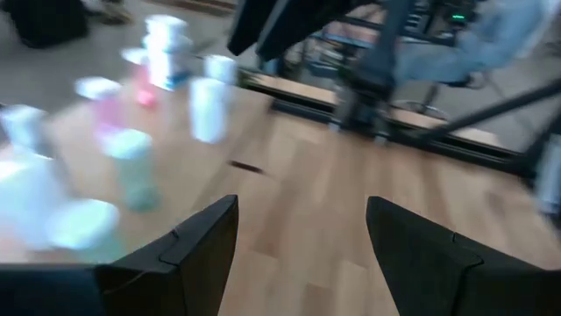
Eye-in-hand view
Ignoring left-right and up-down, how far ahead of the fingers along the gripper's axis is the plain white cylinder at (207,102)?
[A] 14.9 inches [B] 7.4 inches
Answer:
[B] 7.4 inches
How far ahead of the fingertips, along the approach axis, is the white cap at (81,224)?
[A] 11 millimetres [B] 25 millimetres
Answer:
[B] 25 millimetres
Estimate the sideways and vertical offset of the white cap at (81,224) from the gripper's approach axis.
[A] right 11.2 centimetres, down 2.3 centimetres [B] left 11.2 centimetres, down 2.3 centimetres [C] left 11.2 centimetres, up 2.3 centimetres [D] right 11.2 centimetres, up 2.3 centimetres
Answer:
[B] left 11.2 centimetres, down 2.3 centimetres
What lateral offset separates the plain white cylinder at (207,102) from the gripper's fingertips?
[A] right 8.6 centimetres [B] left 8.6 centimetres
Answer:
[B] left 8.6 centimetres
